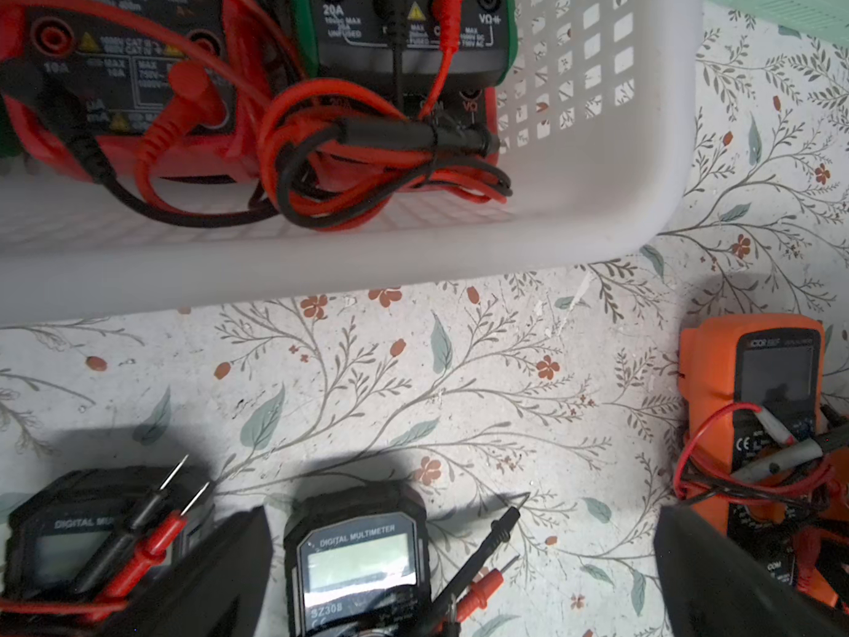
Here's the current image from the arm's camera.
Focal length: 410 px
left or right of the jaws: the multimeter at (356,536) left
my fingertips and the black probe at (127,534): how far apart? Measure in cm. 13.9
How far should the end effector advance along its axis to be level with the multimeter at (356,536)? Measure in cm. 5.9
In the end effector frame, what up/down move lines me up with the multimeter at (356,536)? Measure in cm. 8.8 down
